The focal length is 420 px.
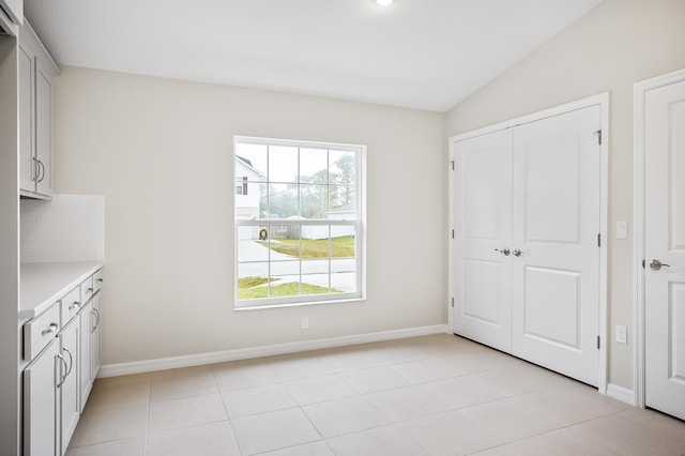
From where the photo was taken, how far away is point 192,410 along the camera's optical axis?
2680mm

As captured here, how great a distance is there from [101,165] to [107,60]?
2.54 ft

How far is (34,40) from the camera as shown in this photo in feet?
8.11

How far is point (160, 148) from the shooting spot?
337 cm

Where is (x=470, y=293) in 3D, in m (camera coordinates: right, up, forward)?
(1.28, -0.66, 4.21)

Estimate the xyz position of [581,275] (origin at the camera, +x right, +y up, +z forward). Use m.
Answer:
(1.78, -0.35, 3.12)

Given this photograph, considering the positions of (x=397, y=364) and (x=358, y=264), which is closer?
(x=397, y=364)

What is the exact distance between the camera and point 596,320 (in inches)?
119

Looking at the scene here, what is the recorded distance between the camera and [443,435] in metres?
2.38

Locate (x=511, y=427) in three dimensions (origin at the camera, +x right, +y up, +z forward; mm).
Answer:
(988, -1170, 2463)

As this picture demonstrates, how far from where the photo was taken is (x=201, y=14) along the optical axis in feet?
8.91

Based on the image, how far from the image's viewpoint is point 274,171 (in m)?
3.85

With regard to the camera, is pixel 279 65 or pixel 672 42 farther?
pixel 279 65

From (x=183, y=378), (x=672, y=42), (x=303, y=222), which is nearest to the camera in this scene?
(x=672, y=42)

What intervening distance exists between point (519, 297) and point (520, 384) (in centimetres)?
80

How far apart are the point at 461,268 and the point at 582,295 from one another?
1.34 metres

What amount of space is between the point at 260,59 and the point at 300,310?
2179 millimetres

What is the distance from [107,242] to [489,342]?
3420 millimetres

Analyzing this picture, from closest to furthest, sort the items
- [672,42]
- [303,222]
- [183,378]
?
[672,42]
[183,378]
[303,222]

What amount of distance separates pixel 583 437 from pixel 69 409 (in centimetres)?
276

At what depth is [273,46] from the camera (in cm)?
313

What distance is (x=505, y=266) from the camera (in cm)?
377

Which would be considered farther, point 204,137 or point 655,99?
point 204,137
